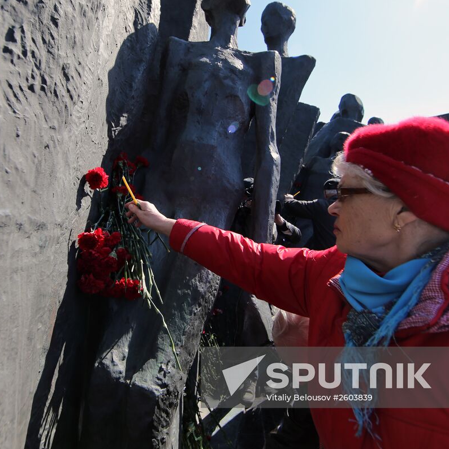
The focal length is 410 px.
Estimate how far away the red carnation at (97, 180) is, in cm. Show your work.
Edges: (83, 177), (108, 177)
Real size: about 12.9 cm
Size in pixels = 108 - 83 = 25 px
Depth = focal length * real size / size in pixels = 410 * 12.9 / 25 = 211.6 cm
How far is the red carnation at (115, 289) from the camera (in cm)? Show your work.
Edges: (101, 293), (124, 293)
Real size: about 12.3 cm
Size in pixels = 124 - 101 = 23 px
Depth = focal length * real size / size in pixels = 410 * 12.3 / 23 = 219.3 cm
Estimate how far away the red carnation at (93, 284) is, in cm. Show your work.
Edges: (78, 284), (105, 284)
Real size: about 14.1 cm
Size in pixels = 105 - 78 = 27 px
Depth = focal length * real size / size in pixels = 410 * 14.1 / 27 = 214.1 cm
